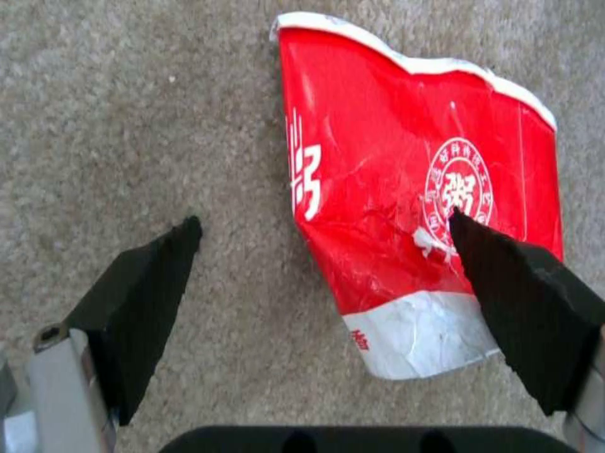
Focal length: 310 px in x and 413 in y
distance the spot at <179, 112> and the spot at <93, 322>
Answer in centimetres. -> 7.1 centimetres
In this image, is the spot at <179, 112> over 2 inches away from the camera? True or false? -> true
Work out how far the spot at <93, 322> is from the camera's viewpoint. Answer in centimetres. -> 7.0 centimetres
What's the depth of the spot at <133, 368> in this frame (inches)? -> 3.1 inches
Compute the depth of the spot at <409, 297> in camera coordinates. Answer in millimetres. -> 112 millimetres
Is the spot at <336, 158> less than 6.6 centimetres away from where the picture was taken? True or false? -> false
